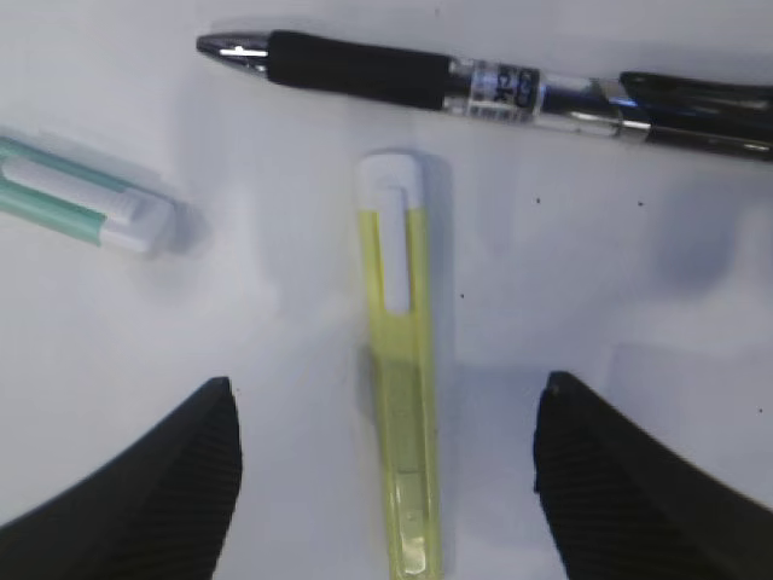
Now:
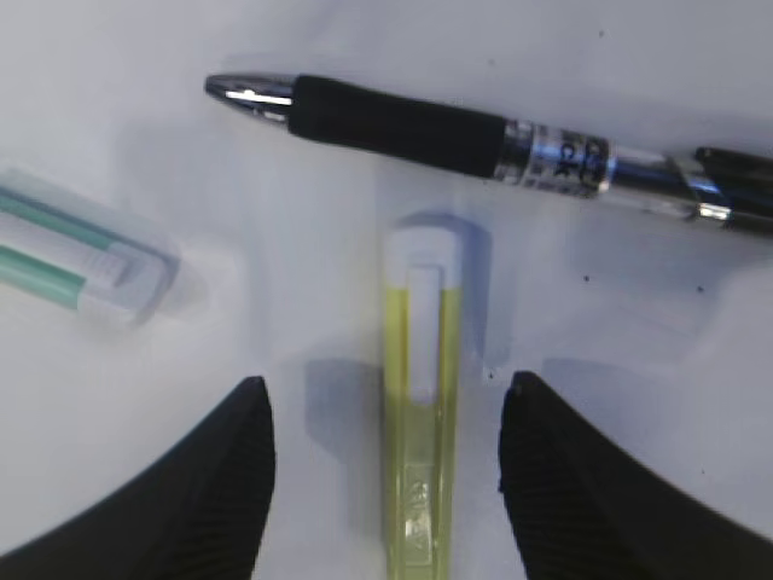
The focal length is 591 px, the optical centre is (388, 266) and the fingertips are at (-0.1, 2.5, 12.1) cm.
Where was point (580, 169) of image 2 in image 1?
[515, 94]
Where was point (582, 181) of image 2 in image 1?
[518, 105]
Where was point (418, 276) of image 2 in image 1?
[384, 196]
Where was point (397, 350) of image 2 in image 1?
[372, 266]
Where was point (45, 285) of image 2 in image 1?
[71, 223]
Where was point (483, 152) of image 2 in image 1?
[431, 87]
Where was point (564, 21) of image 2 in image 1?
out of view
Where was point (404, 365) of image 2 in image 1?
[379, 279]
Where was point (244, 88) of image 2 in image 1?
[234, 45]
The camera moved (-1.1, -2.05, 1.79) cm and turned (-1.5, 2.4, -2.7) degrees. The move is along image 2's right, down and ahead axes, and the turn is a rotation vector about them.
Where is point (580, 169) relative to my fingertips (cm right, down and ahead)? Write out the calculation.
In image 1: (515, 94)
Lens distortion: small
Corrected for the turn = (515, 94) rotated by (1.5, -2.4, 2.7) degrees = (499, 84)
Shift in y = 84 - 169 = -85 px
Pixels from centre = 84 - 266 = -182 px
Depth = (focal length * move down - pixels from centre * move ahead) / shift = (591 * (-2.05) - (-182) * 1.79) / (-85) = (-1211.55 - (-325.78)) / (-85) = -885.77 / (-85) = 10.4 cm
Right of the camera = (x - centre x) * depth / focal length = (580 - 388) * 10.4 / 591 = 3.4 cm
Down from the camera = (y - centre y) * depth / focal length = (169 - 266) * 10.4 / 591 = -1.7 cm
From the fingertips = (right, down, depth) - fingertips = (3.4, -1.7, 10.4) - (-0.1, 2.5, 12.1) = (3.5, -4.2, -1.7) cm
Between the fingers? no
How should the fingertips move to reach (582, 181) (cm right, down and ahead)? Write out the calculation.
In image 1: (518, 105)
Lens distortion: small
Corrected for the turn = (518, 105) rotated by (1.5, -2.4, 2.7) degrees = (501, 95)
Shift in y = 95 - 181 = -86 px
Pixels from centre = 95 - 266 = -171 px
Depth = (focal length * move down - pixels from centre * move ahead) / shift = (591 * (-2.05) - (-171) * 1.79) / (-86) = (-1211.55 - (-306.09)) / (-86) = -905.46 / (-86) = 10.5 cm
Right of the camera = (x - centre x) * depth / focal length = (582 - 388) * 10.5 / 591 = 3.4 cm
Down from the camera = (y - centre y) * depth / focal length = (181 - 266) * 10.5 / 591 = -1.5 cm
From the fingertips = (right, down, depth) - fingertips = (3.4, -1.5, 10.5) - (-0.1, 2.5, 12.1) = (3.5, -4.0, -1.6) cm
Between the fingers? no
